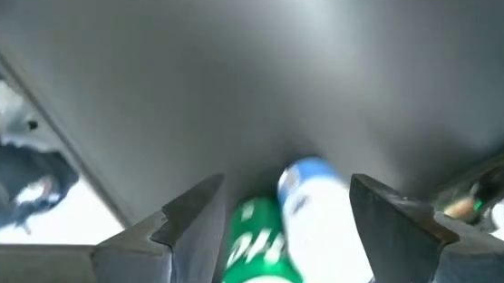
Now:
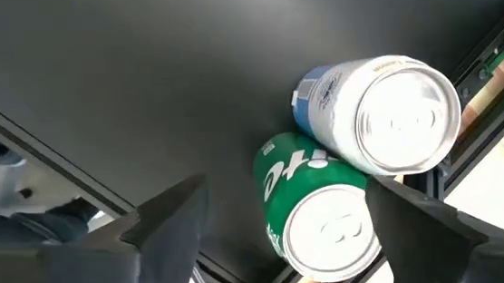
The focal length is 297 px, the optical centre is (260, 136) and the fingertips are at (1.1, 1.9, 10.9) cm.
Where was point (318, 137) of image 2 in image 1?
[284, 228]
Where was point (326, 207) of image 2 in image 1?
out of view
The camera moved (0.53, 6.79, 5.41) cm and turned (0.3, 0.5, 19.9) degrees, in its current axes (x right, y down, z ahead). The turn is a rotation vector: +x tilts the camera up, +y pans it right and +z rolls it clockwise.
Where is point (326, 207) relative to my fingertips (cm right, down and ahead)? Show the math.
In image 1: out of view, so can't triangulate
Estimated depth: about 14.5 cm
Right of the camera = (x - centre x) * depth / focal length = (326 - 260) * 14.5 / 297 = 3.2 cm
Down from the camera = (y - centre y) * depth / focal length = (207 - 136) * 14.5 / 297 = 3.5 cm
From the fingertips = (right, down, depth) - fingertips = (3.2, 3.5, 14.5) - (1.1, 1.9, 10.9) = (2.1, 1.6, 3.6) cm
Between the fingers? no
